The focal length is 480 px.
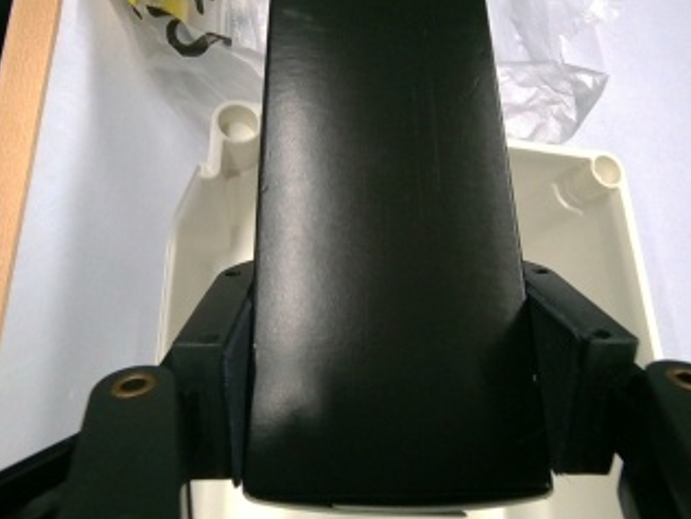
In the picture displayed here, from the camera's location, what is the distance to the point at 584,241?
0.795 ft

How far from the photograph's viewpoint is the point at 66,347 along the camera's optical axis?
220 millimetres

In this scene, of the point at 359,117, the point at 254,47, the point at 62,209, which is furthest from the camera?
the point at 254,47

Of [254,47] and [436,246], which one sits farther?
[254,47]

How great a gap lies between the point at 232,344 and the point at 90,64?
257 mm

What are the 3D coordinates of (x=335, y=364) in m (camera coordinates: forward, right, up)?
(0.082, -0.002, -0.018)

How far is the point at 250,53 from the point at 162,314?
11.9cm

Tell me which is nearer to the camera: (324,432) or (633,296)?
(324,432)

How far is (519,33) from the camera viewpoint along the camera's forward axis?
1.040 feet

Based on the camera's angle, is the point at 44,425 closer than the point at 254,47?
Yes

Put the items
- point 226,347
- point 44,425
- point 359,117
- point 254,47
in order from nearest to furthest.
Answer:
point 226,347, point 359,117, point 44,425, point 254,47

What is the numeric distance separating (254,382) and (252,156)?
13.1 cm

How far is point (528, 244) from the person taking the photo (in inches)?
11.08

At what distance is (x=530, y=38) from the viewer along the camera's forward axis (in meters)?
0.318

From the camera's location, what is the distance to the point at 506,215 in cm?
8.9

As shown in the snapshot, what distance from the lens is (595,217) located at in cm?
23.7

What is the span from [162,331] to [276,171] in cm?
14.1

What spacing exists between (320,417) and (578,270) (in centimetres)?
20.8

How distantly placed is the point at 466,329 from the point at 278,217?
4.0 cm

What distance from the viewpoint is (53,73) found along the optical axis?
257 mm

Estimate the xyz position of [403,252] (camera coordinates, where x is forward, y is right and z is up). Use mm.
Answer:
(87, 11, 1)

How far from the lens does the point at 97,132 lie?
0.830 feet

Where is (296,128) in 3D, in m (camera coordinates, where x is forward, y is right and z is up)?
(0.094, -0.010, 0.026)
